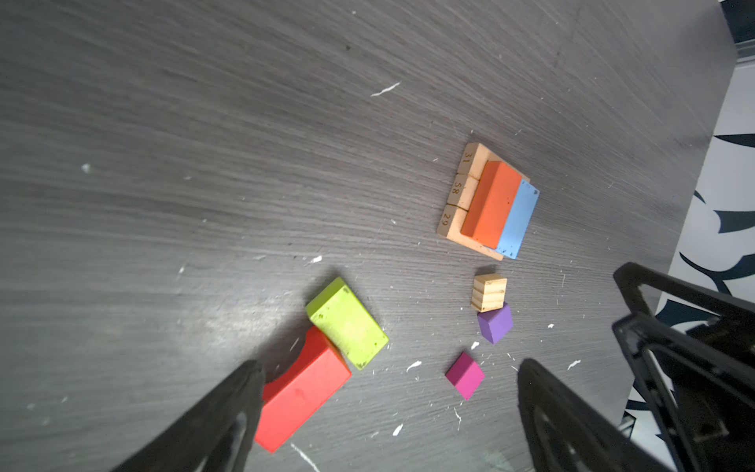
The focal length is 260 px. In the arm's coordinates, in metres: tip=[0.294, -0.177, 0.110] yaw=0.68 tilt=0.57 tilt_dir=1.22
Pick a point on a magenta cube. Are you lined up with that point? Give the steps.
Magenta cube: pixel (465, 374)
Spot straight below the gripper: (312, 282)
Offset right in the picture ≈ 0.136 m
Offset up in the picture ≈ -0.107 m
Picture right, in the arm's axes = (cos(yaw), sin(yaw)) = (cos(0.68), sin(0.68)) = (0.778, 0.629)
Picture up, in the arm's axes = (-sin(yaw), cos(yaw)) = (-0.629, 0.778)
Move = offset right · picture right + offset up · picture up = 0.136 · (0.778, 0.629) + (-0.107) · (-0.629, 0.778) = (0.173, 0.002) m
Target = tip + move = (0.294, -0.177) + (0.173, 0.002) = (0.467, -0.175) m
Length of the move = √(0.173² + 0.002²) = 0.173 m
Lined up (within 0.02 m)? 0.173 ≥ 0.02, so no
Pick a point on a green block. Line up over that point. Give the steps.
Green block: pixel (336, 312)
Spot straight below the gripper: (312, 282)
Offset right in the picture ≈ 0.012 m
Offset up in the picture ≈ -0.016 m
Picture right, in the arm's axes = (cos(yaw), sin(yaw)) = (cos(0.68), sin(0.68)) = (0.778, 0.629)
Picture up, in the arm's axes = (-sin(yaw), cos(yaw)) = (-0.629, 0.778)
Move = offset right · picture right + offset up · picture up = 0.012 · (0.778, 0.629) + (-0.016) · (-0.629, 0.778) = (0.019, -0.005) m
Target = tip + move = (0.294, -0.177) + (0.019, -0.005) = (0.313, -0.182) m
Length of the move = √(0.019² + (-0.005)²) = 0.01965 m
Lined up before the move (within 0.02 m)? 0.01965 < 0.02, so yes
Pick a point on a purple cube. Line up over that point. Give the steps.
Purple cube: pixel (496, 323)
Spot straight below the gripper: (312, 282)
Offset right in the picture ≈ 0.173 m
Offset up in the picture ≈ -0.066 m
Picture right, in the arm's axes = (cos(yaw), sin(yaw)) = (cos(0.68), sin(0.68)) = (0.778, 0.629)
Picture up, in the arm's axes = (-sin(yaw), cos(yaw)) = (-0.629, 0.778)
Move = offset right · picture right + offset up · picture up = 0.173 · (0.778, 0.629) + (-0.066) · (-0.629, 0.778) = (0.176, 0.057) m
Target = tip + move = (0.294, -0.177) + (0.176, 0.057) = (0.470, -0.120) m
Length of the move = √(0.176² + 0.057²) = 0.185 m
Lined up before the move (within 0.02 m)? 0.185 ≥ 0.02, so no
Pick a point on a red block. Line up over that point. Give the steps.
Red block: pixel (302, 389)
Spot straight below the gripper: (312, 282)
Offset right in the picture ≈ -0.015 m
Offset up in the picture ≈ -0.049 m
Picture right, in the arm's axes = (cos(yaw), sin(yaw)) = (cos(0.68), sin(0.68)) = (0.778, 0.629)
Picture up, in the arm's axes = (-sin(yaw), cos(yaw)) = (-0.629, 0.778)
Move = offset right · picture right + offset up · picture up = -0.015 · (0.778, 0.629) + (-0.049) · (-0.629, 0.778) = (0.019, -0.048) m
Target = tip + move = (0.294, -0.177) + (0.019, -0.048) = (0.313, -0.225) m
Length of the move = √(0.019² + (-0.048)²) = 0.052 m
Lined up before the move (within 0.02 m)? 0.052 ≥ 0.02, so no
